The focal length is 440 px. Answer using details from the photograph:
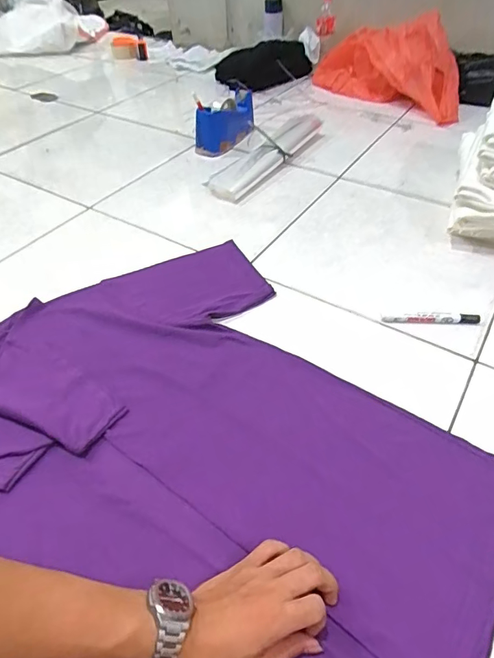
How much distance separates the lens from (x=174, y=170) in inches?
40.36

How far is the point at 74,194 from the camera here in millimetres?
1009

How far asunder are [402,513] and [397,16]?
118.3 cm

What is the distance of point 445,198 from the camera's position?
35.56 inches

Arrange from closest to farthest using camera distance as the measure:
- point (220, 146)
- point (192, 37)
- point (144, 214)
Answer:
point (144, 214)
point (220, 146)
point (192, 37)

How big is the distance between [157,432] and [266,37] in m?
1.191

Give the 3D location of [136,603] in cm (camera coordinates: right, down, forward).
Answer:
(-9.2, 22.8, 36.6)

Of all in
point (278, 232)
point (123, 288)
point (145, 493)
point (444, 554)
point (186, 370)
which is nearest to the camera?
point (444, 554)

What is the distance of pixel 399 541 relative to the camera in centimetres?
46.3

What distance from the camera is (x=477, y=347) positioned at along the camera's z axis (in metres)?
0.626

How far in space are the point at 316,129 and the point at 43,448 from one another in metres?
0.874

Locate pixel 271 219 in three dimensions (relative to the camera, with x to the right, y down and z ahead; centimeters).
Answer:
(5.0, -21.7, 87.5)

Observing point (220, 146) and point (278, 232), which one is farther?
point (220, 146)

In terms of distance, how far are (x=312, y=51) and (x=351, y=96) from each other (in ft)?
0.556

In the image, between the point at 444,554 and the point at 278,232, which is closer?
the point at 444,554

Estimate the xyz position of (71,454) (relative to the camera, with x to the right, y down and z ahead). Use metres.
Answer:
(-0.211, 0.151, 0.530)

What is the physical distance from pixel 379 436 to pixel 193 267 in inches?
16.70

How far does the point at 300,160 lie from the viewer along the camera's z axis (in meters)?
0.988

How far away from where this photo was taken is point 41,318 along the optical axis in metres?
0.701

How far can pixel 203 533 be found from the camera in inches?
18.59

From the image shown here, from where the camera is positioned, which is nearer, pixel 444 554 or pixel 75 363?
pixel 444 554

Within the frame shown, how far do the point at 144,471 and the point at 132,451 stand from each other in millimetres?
32

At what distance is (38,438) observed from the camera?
1.786 feet
